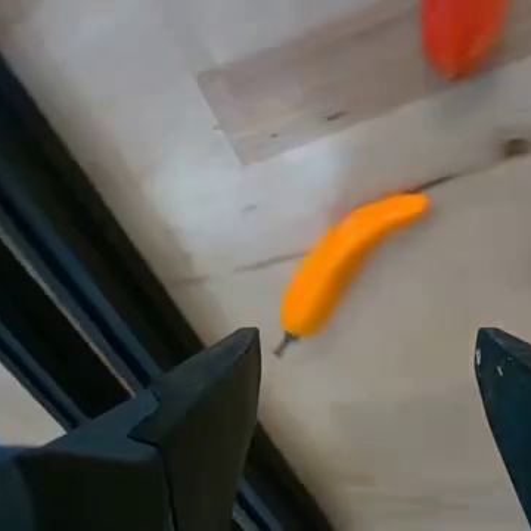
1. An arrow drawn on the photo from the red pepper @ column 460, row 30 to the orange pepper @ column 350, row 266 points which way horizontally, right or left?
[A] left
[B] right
A
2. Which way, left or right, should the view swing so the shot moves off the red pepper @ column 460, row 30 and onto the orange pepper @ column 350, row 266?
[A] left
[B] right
A
